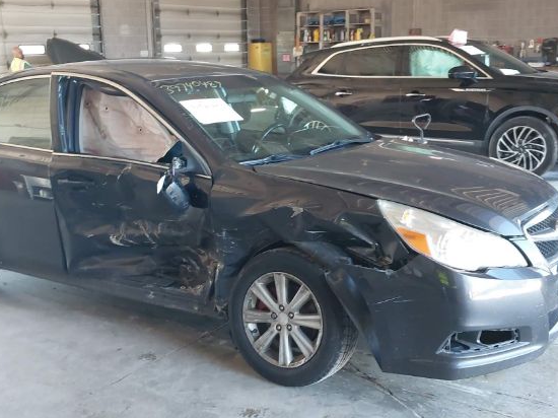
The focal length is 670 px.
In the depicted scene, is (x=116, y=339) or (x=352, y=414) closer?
(x=352, y=414)

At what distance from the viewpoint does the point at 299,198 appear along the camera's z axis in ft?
9.69

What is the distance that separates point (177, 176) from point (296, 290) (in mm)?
805

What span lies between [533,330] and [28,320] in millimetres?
2810

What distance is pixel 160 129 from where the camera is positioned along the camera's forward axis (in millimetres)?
3453

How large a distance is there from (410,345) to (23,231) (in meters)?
2.35

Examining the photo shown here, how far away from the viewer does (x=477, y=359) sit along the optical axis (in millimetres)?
2720

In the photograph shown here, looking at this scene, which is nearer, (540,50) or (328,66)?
(328,66)

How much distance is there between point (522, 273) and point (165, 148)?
186 centimetres

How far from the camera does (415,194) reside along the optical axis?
2.85 m

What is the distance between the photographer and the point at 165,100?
3388 mm

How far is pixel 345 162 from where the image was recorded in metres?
3.26

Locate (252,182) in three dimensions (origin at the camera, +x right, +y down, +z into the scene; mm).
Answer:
(-123, -122, 3081)

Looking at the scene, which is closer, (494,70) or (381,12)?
(494,70)

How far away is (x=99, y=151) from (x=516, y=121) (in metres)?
5.44

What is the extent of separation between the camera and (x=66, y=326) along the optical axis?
388cm

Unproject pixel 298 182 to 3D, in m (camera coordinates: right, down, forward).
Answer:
(0.09, -0.12, 3.00)

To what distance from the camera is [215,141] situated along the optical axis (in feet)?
10.8

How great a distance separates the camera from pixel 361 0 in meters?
17.6

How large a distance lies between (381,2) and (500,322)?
51.8ft

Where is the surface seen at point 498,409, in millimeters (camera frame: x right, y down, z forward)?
(955, 872, 2934)

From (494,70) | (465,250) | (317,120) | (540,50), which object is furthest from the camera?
(540,50)

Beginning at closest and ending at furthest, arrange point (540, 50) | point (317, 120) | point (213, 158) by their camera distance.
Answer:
point (213, 158)
point (317, 120)
point (540, 50)
